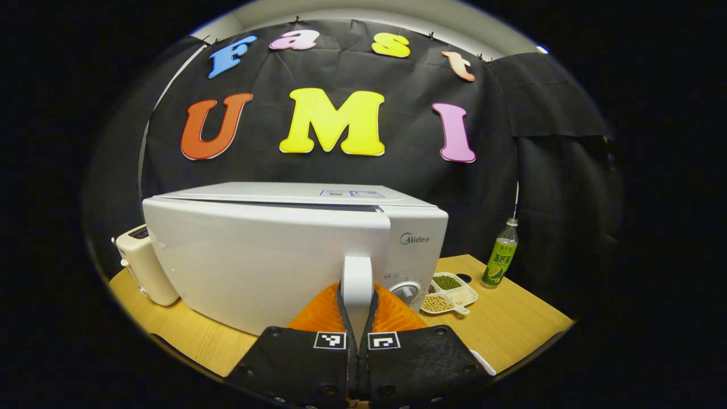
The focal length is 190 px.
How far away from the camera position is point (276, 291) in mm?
136

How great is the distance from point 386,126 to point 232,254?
23.01 inches

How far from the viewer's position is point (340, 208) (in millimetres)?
168

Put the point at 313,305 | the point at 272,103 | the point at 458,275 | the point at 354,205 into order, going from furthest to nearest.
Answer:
the point at 272,103 > the point at 458,275 > the point at 354,205 > the point at 313,305

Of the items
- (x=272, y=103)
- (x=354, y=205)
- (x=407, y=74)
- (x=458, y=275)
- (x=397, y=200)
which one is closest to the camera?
(x=354, y=205)

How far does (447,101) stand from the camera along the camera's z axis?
1.837ft

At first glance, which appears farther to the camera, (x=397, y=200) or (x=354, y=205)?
(x=397, y=200)

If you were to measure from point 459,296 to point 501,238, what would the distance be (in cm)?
17.2

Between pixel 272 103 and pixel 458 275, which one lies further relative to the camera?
pixel 272 103

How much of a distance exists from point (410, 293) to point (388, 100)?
647 millimetres

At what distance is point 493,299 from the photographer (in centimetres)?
28.1

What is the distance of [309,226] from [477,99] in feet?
3.039

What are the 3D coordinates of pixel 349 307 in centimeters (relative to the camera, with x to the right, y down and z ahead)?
(-0.8, 7.7, 10.5)

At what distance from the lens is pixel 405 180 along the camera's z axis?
574 mm

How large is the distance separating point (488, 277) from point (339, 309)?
413 millimetres

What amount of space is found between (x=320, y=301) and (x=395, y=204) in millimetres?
125

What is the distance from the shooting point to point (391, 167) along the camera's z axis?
22.18 inches

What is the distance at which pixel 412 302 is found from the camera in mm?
187

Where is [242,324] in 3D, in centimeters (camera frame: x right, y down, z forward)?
(-15.1, 16.8, 14.4)

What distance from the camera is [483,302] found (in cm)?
28.1

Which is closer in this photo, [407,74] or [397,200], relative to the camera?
[397,200]

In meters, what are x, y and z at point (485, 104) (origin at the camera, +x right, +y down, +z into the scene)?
(0.585, -0.552, 0.570)

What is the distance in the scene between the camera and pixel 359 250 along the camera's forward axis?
0.134 meters
